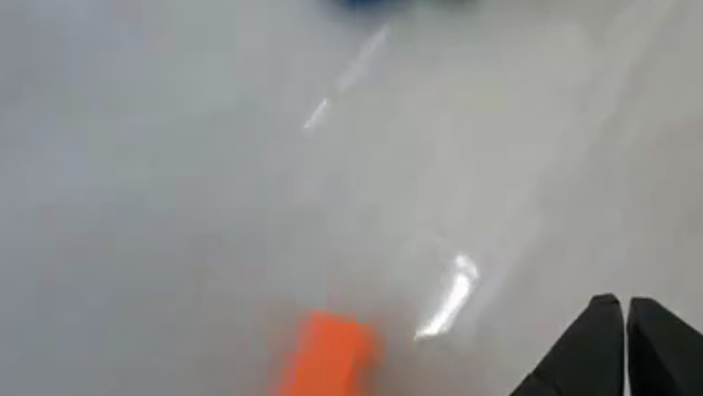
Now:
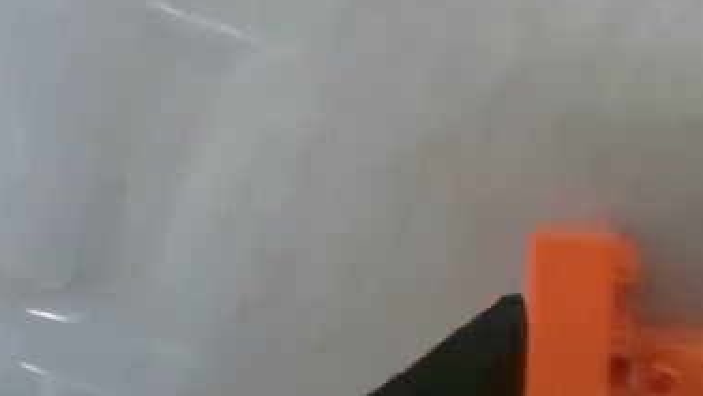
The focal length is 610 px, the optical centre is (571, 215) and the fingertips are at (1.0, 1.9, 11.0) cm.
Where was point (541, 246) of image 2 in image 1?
[316, 324]
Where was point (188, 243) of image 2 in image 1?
out of view
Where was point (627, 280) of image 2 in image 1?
[366, 359]
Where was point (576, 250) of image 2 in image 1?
[339, 331]
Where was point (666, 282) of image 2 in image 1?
[383, 376]
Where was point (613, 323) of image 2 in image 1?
[351, 385]
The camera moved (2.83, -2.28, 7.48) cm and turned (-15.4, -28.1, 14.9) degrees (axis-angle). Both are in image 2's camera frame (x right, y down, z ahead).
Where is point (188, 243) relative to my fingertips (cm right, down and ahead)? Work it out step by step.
In image 1: out of view, so can't triangulate
Depth ≈ 17.2 cm
Right of the camera = (x - centre x) * depth / focal length = (188 - 571) * 17.2 / 610 = -10.8 cm
Down from the camera = (y - centre y) * depth / focal length = (243 - 215) * 17.2 / 610 = 0.8 cm
Offset = (right, down, depth) - fingertips = (-10.8, 0.8, 17.2) - (1.0, 1.9, 11.0) = (-11.8, -1.1, 6.2) cm
Would closing now pinch that exact spot? no
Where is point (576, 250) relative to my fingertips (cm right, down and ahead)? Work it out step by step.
In image 1: (339, 331)
Lens distortion: small
Corrected for the turn = (339, 331) rotated by (15.4, 28.1, -14.9) degrees = (663, 176)
Shift in x = 663 - 576 = 87 px
Pixels from centre = 663 - 571 = 92 px
Depth = (focal length * move right - pixels from centre * move ahead) / shift = (610 * 2.83 - 92 * 7.48) / 87 = (1726.3 - 688.16) / 87 = 1038.14 / 87 = 11.9 cm
Right of the camera = (x - centre x) * depth / focal length = (576 - 571) * 11.9 / 610 = 0.1 cm
Down from the camera = (y - centre y) * depth / focal length = (250 - 215) * 11.9 / 610 = 0.7 cm
Offset = (right, down, depth) - fingertips = (0.1, 0.7, 11.9) - (1.0, 1.9, 11.0) = (-0.9, -1.2, 0.9) cm
Would closing now pinch that exact spot? maybe
